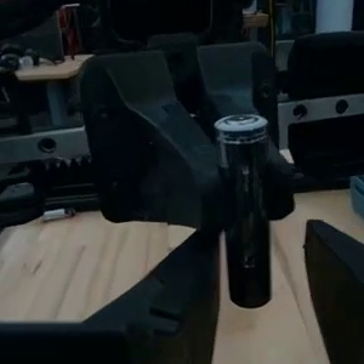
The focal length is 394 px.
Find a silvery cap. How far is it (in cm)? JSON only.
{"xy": [241, 130], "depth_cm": 7.9}
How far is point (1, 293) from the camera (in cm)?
45.3
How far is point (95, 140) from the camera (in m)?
0.135
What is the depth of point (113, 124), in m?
0.134
